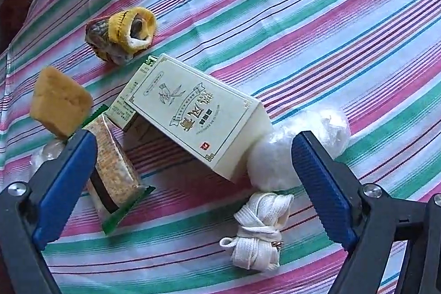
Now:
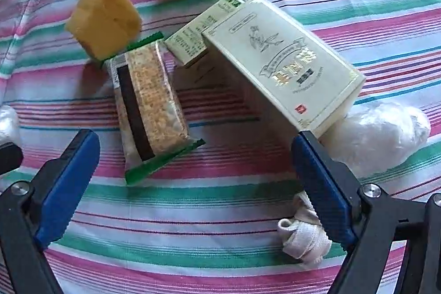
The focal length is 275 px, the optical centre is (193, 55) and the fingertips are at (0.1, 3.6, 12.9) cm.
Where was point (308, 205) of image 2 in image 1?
[244, 223]
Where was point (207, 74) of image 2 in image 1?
[147, 131]
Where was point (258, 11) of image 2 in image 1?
[164, 69]
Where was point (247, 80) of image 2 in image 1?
[163, 132]
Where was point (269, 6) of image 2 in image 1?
[173, 62]
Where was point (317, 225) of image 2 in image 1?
[254, 238]
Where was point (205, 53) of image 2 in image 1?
[136, 115]
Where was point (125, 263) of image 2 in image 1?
out of view
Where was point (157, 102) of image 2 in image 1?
[110, 164]
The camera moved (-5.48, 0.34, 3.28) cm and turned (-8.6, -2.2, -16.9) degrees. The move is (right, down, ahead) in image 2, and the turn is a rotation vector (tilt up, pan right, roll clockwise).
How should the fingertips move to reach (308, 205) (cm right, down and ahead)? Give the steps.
In image 1: (244, 223)
Lens distortion: too large to triangulate
Depth: about 12.4 cm
Right of the camera: about 6.2 cm
Down from the camera: about 8.2 cm
Offset = (right, down, depth) - fingertips = (6.2, 8.2, 12.4) - (0.1, 3.6, 12.9) = (6.1, 4.6, -0.5) cm
Between the fingers? no
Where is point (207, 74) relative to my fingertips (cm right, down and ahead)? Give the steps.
In image 1: (147, 131)
Lens distortion: small
Corrected for the turn = (147, 131) rotated by (8.6, 2.2, 16.9) degrees = (145, 74)
Shift in x = 145 - 207 = -62 px
Pixels from centre = 145 - 193 = -48 px
Depth = (focal length * move right - pixels from centre * move ahead) / shift = (275 * (-5.48) - (-48) * 3.28) / (-62) = (-1507 - (-157.44)) / (-62) = -1349.56 / (-62) = 21.8 cm
Right of the camera = (x - centre x) * depth / focal length = (207 - 193) * 21.8 / 275 = 1.1 cm
Down from the camera = (y - centre y) * depth / focal length = (74 - 55) * 21.8 / 275 = 1.5 cm
Offset = (right, down, depth) - fingertips = (1.1, 1.5, 21.8) - (0.1, 3.6, 12.9) = (1.0, -2.1, 8.9) cm
Between the fingers? no
